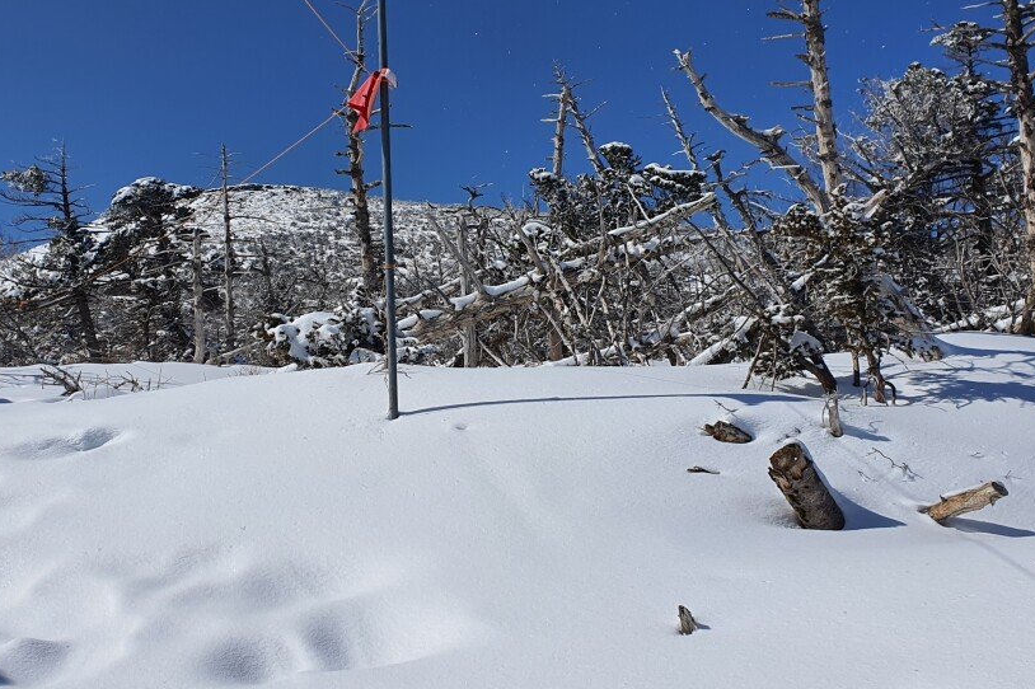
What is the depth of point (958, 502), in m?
3.021
